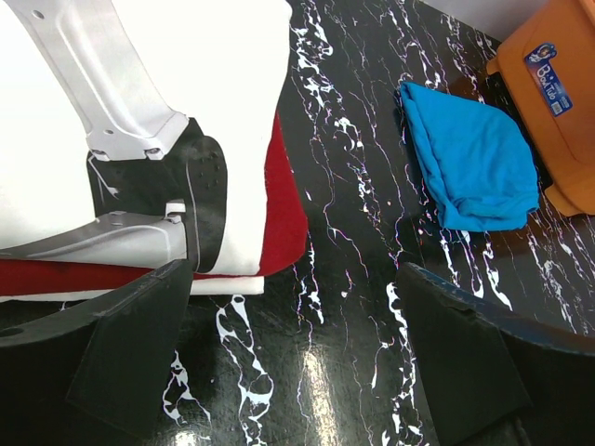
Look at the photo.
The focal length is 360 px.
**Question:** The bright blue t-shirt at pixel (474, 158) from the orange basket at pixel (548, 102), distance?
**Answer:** roughly 241 millimeters

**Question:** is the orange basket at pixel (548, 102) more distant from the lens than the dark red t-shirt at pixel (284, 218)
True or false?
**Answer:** true

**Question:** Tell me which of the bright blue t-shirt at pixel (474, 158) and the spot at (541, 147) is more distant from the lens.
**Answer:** I'd go with the spot at (541, 147).

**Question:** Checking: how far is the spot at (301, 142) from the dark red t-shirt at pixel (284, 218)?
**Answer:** Estimated: 159 millimeters.

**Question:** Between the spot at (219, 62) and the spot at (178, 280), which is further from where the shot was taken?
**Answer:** The spot at (219, 62) is more distant.

